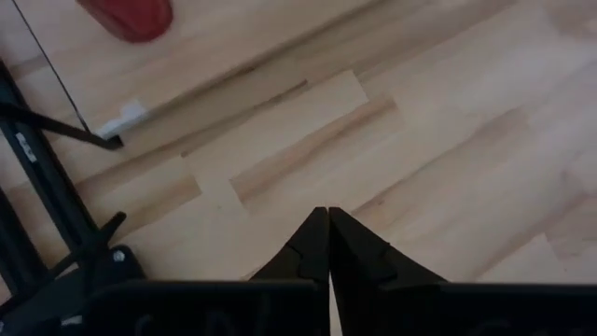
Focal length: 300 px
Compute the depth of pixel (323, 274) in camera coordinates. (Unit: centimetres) approximately 6.3 centimetres
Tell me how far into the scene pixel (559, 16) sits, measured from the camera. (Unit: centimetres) approximately 38.2 centimetres
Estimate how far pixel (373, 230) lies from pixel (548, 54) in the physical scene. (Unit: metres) approximately 0.317 metres
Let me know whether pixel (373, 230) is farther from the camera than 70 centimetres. no
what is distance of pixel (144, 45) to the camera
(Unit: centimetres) approximately 26.8 centimetres
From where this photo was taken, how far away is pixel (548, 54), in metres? approximately 0.375 metres
